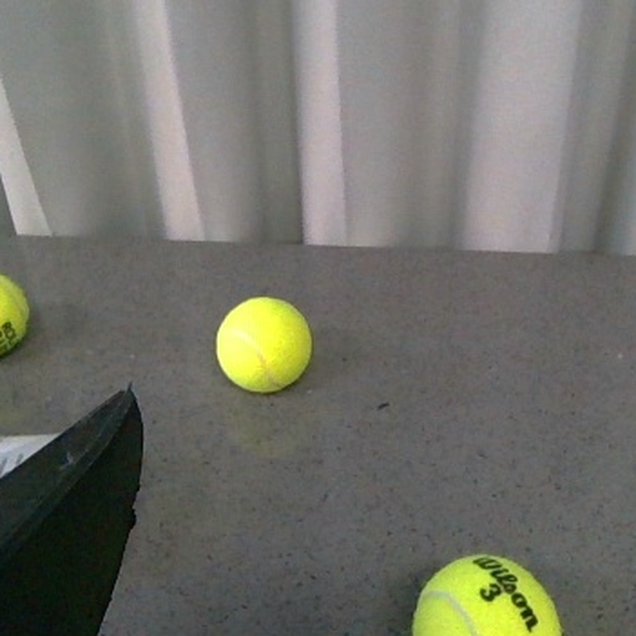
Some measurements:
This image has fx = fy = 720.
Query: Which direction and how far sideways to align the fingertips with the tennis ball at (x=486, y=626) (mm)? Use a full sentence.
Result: The horizontal offset in the image from the tool tip to the tennis ball at (x=486, y=626) is 41 millimetres to the right.
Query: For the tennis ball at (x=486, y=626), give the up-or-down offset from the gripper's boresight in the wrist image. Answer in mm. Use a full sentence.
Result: In the gripper's frame, the tennis ball at (x=486, y=626) sits relative to its pointing line, up or down, at 226 millimetres down.
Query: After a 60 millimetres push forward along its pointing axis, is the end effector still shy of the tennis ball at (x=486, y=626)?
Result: yes
